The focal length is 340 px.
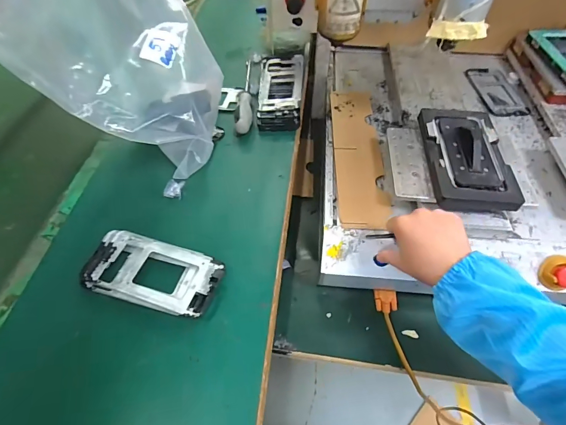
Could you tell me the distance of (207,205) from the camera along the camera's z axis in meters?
0.50

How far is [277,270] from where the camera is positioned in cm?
43.1

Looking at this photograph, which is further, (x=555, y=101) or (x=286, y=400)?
(x=286, y=400)

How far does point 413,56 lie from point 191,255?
2.157 ft

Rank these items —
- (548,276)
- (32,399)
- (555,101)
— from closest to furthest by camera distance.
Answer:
1. (32,399)
2. (548,276)
3. (555,101)

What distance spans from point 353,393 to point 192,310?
79.4cm

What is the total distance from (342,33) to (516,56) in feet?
1.61

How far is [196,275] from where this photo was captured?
0.41 metres

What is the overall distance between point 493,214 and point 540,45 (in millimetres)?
464

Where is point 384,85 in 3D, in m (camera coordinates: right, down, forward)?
(0.215, -0.269, 0.723)

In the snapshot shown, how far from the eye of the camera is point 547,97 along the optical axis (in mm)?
644

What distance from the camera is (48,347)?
376 mm

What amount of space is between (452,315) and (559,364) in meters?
0.09

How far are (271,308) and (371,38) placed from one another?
68.7 centimetres

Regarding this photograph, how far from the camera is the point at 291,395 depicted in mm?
1010

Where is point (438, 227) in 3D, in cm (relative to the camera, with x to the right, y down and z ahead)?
(17.8, 1.7, 38.8)

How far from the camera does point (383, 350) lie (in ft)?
1.67

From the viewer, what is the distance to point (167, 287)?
1.361 ft

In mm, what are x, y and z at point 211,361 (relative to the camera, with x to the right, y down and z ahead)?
(-77, 160, 366)

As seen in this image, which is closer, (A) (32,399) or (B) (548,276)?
(A) (32,399)

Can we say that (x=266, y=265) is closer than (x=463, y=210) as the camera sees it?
Yes

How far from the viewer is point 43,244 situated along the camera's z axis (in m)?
0.46

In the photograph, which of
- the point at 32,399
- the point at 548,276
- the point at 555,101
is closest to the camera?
the point at 32,399
